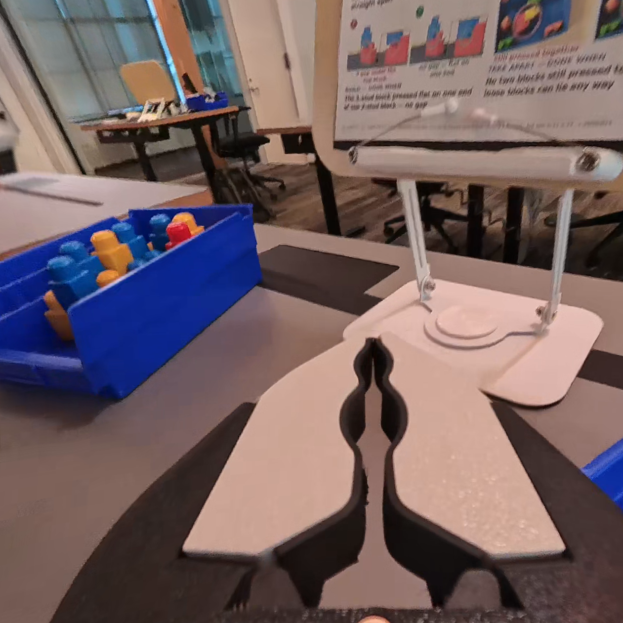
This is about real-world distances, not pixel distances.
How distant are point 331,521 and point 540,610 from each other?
3.4cm

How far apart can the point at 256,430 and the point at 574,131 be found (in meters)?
0.272

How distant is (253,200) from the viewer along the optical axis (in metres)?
3.604

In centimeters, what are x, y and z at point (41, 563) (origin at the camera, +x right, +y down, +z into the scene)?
(-16.8, 16.2, 26.2)

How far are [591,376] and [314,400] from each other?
30.9 centimetres

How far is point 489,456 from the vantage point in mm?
73

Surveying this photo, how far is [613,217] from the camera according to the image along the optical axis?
1.910m

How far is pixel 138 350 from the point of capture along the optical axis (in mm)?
416

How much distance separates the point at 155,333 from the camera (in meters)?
0.433

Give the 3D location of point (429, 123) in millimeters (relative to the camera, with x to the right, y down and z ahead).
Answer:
(95, -142, 320)

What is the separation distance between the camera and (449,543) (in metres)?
0.058

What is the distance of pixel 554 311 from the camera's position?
1.127ft

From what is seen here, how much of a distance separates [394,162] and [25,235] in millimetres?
720

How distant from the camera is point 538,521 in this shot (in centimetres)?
5.8

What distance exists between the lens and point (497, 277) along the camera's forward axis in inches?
18.75

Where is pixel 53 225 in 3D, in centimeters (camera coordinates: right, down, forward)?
(-46.0, -14.3, 84.8)
